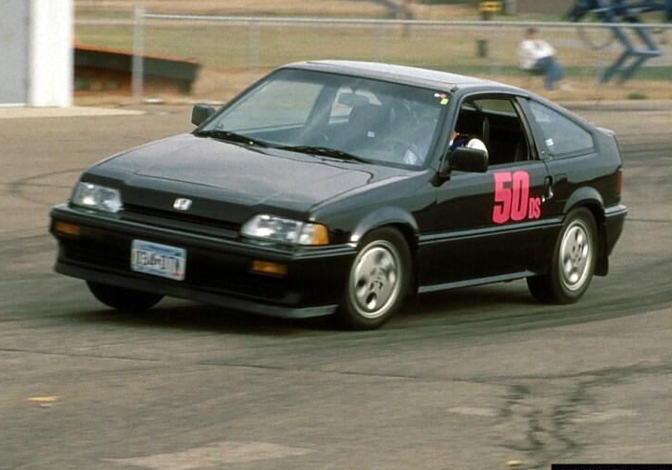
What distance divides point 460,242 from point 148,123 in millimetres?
13684

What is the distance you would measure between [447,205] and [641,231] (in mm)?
5676

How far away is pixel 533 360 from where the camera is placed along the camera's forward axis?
8.18 m

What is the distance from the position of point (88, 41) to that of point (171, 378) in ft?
128

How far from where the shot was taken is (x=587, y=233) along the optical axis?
1053cm

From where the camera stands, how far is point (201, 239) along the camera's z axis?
8.25m

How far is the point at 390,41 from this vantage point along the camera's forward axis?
3986 centimetres

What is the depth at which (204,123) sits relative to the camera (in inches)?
385

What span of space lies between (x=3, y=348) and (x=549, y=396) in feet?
8.85

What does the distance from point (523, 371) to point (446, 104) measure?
2.22 metres

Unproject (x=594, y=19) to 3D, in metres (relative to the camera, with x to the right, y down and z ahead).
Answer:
(7.59, -6.35, 46.77)

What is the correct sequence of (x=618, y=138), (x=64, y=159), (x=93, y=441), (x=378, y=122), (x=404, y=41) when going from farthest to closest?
(x=404, y=41) > (x=618, y=138) > (x=64, y=159) > (x=378, y=122) > (x=93, y=441)

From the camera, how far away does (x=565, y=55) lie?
33.2 m

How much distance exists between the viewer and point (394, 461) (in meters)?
5.83

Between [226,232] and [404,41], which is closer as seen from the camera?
[226,232]

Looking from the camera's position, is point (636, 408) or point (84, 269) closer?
point (636, 408)

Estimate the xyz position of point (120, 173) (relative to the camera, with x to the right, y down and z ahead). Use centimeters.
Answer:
(-118, -33, 871)

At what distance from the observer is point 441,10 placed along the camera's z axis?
74236 mm

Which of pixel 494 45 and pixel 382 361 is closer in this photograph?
pixel 382 361

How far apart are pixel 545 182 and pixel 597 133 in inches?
40.5

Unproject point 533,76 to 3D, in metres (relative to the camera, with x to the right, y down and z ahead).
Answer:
(3.97, -3.18, 31.96)

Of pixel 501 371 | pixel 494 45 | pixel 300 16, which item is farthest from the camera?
pixel 300 16

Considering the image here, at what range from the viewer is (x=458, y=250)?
9262 mm
